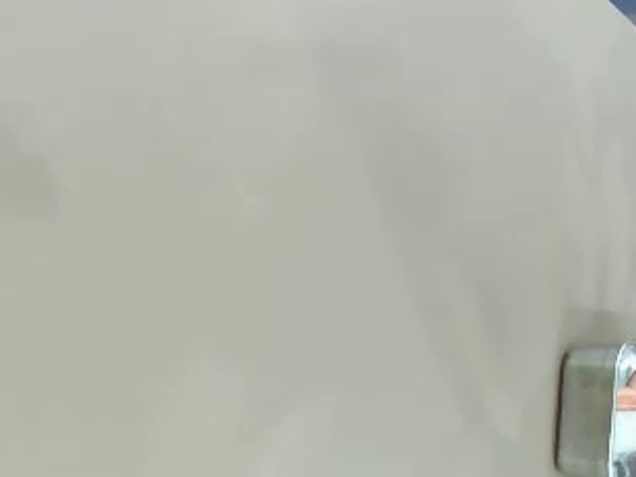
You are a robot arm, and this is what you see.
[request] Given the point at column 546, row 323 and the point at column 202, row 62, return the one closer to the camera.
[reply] The point at column 202, row 62.
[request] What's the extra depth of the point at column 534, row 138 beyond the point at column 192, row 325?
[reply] Roughly 237 mm.
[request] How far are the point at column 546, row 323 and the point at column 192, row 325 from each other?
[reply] Roughly 338 mm.
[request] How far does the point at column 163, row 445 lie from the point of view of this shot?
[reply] Roughly 326 mm.
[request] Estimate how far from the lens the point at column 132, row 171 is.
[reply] Roughly 326 mm.
